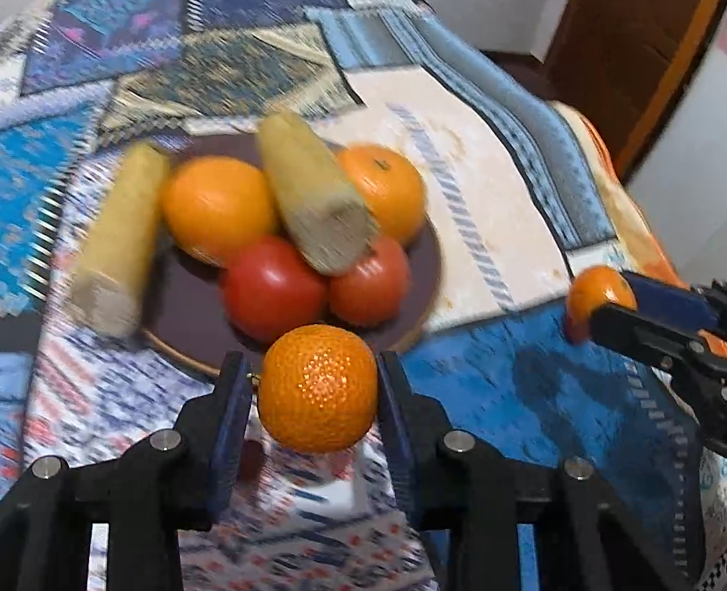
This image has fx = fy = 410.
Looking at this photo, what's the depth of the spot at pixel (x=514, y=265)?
The depth is 10.5 inches.
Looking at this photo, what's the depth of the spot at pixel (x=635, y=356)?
The depth is 5.2 inches.
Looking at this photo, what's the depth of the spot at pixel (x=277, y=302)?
The depth is 6.7 inches.
